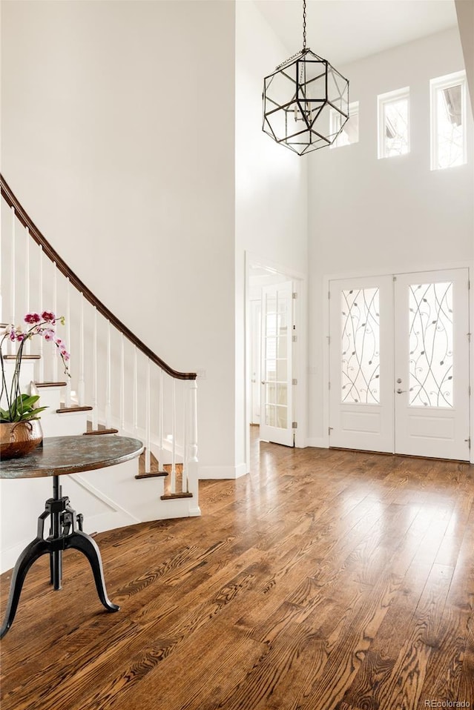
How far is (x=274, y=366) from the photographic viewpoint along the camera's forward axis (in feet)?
22.3

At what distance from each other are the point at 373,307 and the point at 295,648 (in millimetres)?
4820

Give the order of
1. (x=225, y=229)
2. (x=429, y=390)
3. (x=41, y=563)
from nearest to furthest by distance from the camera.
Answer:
(x=41, y=563) → (x=225, y=229) → (x=429, y=390)

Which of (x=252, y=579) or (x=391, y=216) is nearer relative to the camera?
(x=252, y=579)

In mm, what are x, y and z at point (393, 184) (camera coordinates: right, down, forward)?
(2068, -2250, 5990)

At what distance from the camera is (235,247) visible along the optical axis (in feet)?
16.0

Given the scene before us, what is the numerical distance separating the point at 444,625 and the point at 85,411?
252 cm

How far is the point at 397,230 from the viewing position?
597cm

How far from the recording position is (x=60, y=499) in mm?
2311

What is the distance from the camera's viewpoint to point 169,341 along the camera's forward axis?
4.91m

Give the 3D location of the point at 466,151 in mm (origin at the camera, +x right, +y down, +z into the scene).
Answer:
(2814, -2500, 5564)

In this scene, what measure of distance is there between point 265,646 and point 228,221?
3.94 metres

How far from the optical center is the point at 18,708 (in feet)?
5.41

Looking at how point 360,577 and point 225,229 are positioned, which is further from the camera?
point 225,229

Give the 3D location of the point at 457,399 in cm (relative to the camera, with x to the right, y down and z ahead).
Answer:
(271, 55, 558)

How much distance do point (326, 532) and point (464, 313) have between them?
11.6 ft

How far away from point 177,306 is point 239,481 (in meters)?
1.97

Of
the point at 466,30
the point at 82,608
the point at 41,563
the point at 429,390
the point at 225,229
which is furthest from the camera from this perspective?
the point at 429,390

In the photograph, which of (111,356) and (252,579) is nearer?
(252,579)

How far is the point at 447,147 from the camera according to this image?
18.9 ft

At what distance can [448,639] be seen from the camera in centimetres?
208

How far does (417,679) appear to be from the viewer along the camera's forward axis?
1819 mm

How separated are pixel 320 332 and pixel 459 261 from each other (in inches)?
78.5
